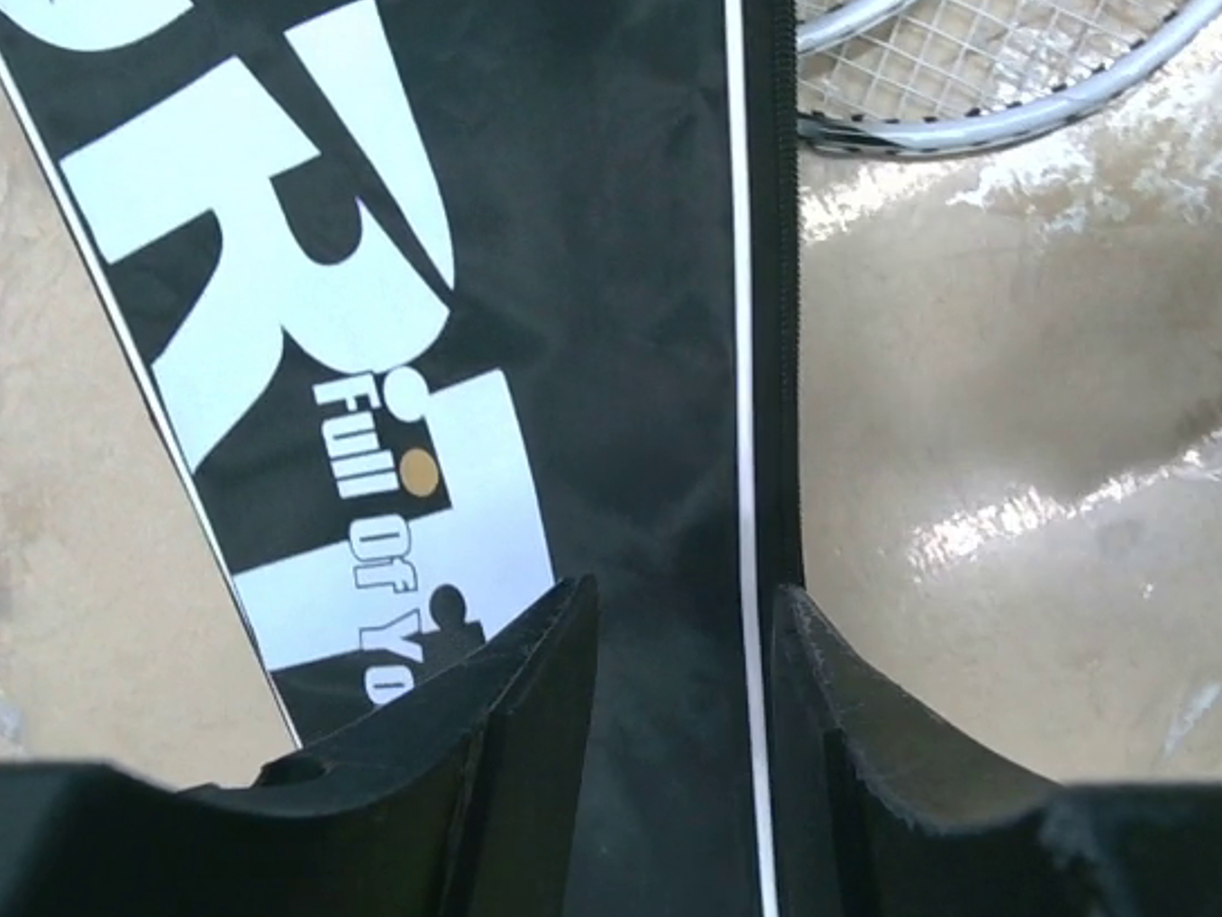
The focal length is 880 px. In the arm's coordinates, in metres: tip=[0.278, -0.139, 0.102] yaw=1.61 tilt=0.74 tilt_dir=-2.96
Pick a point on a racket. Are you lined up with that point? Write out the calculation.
Racket: at (1068, 3)
Where the gripper would land if it went straight down: (715, 547)
Offset right in the picture: about 0.081 m
Offset up in the picture: about 0.127 m
Picture right, in the arm's axes = (cos(yaw), sin(yaw)) = (cos(1.61), sin(1.61)) = (-0.039, 0.999)
Picture up, in the arm's axes = (-sin(yaw), cos(yaw)) = (-0.999, -0.039)
Move = offset right * picture right + offset up * picture up = 0.081 * (-0.039, 0.999) + 0.127 * (-0.999, -0.039) = (-0.130, 0.076) m
Target = tip + move = (0.278, -0.139) + (-0.130, 0.076) = (0.148, -0.063) m
Length of the move = sqrt((-0.130)^2 + 0.076^2) = 0.151 m
Lined up (within 0.02 m)? 0.151 >= 0.02, so no
